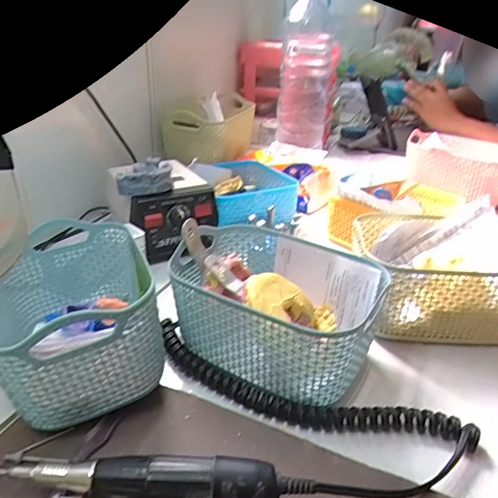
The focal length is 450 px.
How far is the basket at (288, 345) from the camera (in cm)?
38.3
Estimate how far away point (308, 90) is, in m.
0.751
